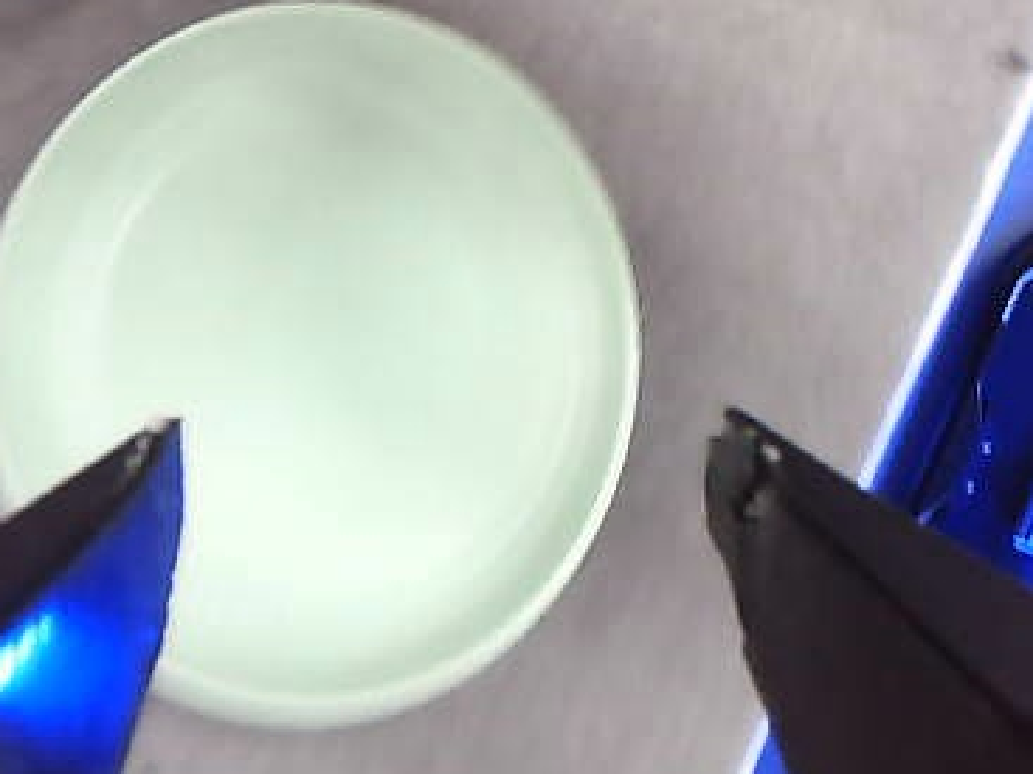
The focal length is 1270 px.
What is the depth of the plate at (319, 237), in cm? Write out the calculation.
True size ≈ 19.7 cm
Edges: (97, 90), (536, 618)
Size in the image = √((536 − 97)² + (618 − 90)²) = 687 px
Depth = focal length × true size / size in the image = 1270 × 19.7 / 687 = 36.4 cm
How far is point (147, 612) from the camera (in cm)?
11.9
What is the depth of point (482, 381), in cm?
36.2
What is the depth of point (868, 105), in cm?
34.3
